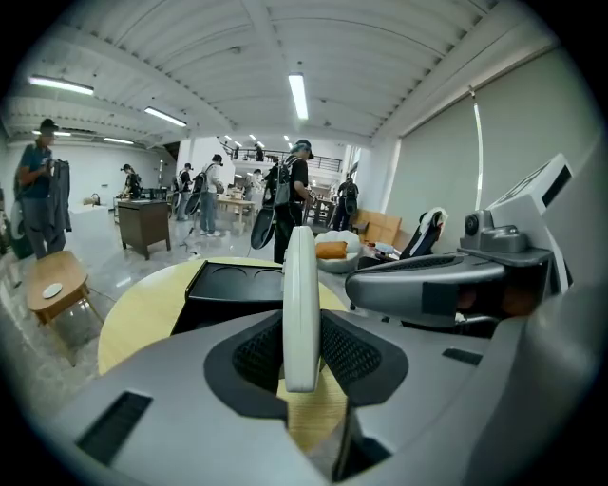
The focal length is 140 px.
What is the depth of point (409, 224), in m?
1.934
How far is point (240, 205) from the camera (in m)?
2.940
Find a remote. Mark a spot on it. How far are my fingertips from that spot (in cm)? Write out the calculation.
Where the fingertips would meet: pixel (312, 307), depth ≈ 11.0 cm
Remote: pixel (301, 304), depth ≈ 7.9 cm
Forward = object depth − fingertip depth = 7.9 − 11.0 = -3.1 cm
Right of the fingertips ≈ -0.9 cm
Down from the fingertips ≈ -1.7 cm
Straight-line distance = √(forward² + right² + down²) = √((-3.1)² + (-0.9)² + (-1.7)²) = 3.6 cm
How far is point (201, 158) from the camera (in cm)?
356.1
